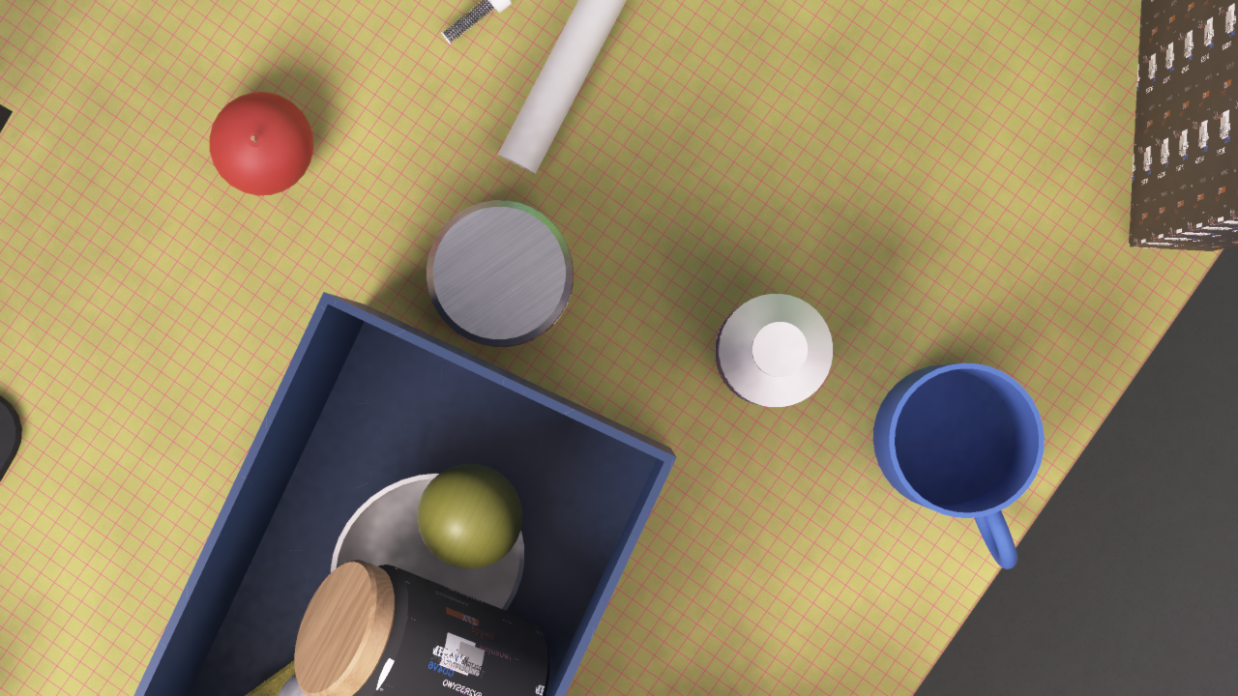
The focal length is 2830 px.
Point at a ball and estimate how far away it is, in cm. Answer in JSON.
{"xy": [469, 516], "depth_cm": 154.4}
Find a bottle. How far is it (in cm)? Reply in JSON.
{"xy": [774, 350], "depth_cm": 153.3}
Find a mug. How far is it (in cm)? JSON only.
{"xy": [961, 446], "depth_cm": 166.4}
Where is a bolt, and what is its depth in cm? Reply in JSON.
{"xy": [474, 17], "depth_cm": 166.2}
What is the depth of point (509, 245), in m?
1.636
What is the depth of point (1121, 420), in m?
2.390
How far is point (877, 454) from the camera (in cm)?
165.0
